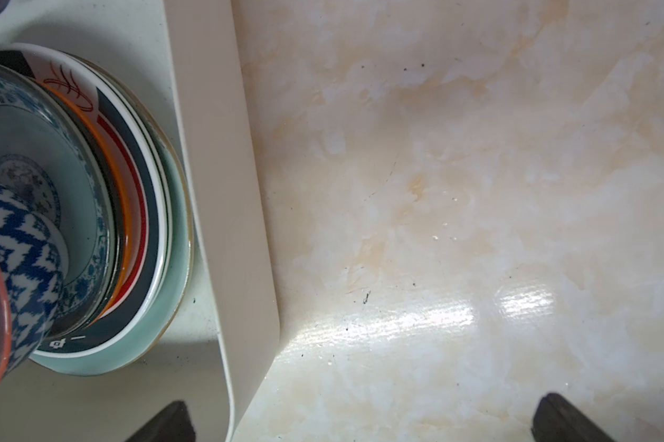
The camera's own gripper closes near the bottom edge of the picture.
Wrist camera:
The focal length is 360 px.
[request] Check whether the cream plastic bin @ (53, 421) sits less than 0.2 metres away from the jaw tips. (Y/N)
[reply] N
